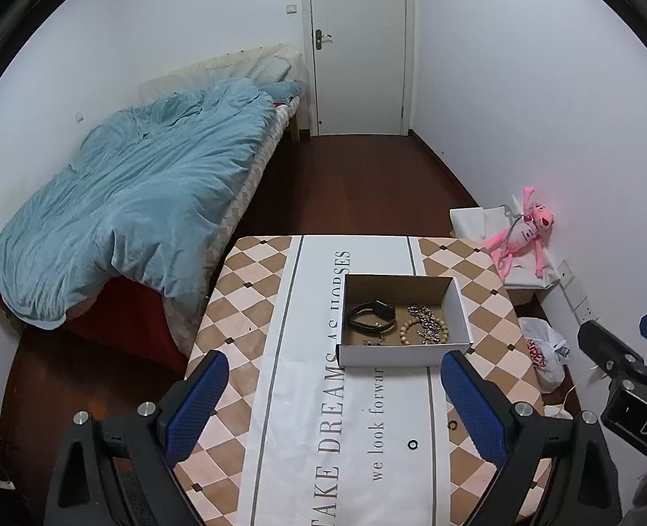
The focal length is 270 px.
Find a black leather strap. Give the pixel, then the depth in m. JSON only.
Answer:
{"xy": [371, 316], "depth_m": 0.427}

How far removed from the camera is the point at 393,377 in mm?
351

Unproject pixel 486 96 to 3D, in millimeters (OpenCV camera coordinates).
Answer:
(815, -860, 986)

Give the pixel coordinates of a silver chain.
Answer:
(424, 317)

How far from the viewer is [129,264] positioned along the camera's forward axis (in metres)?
0.404

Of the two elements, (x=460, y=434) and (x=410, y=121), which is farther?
(x=410, y=121)

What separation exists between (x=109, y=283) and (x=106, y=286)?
0.068 feet

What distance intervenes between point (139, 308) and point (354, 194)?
131.6 cm

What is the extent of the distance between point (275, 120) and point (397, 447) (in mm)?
1485

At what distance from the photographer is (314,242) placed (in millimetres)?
569

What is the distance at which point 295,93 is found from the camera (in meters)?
1.745

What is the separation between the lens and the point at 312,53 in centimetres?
177.7

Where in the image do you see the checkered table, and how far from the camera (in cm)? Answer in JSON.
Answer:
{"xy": [251, 284], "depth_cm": 49.1}

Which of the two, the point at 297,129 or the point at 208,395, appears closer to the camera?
the point at 208,395

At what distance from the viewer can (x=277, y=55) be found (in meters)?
1.682

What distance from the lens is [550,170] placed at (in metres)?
0.688

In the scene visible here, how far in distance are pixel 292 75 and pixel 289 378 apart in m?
2.224

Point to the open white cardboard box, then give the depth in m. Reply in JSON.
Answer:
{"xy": [402, 356], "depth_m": 0.331}

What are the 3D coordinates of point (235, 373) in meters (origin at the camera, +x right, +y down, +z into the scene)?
(-0.134, 0.165, 0.365)

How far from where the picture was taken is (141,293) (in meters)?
0.470

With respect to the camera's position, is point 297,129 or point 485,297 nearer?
point 485,297
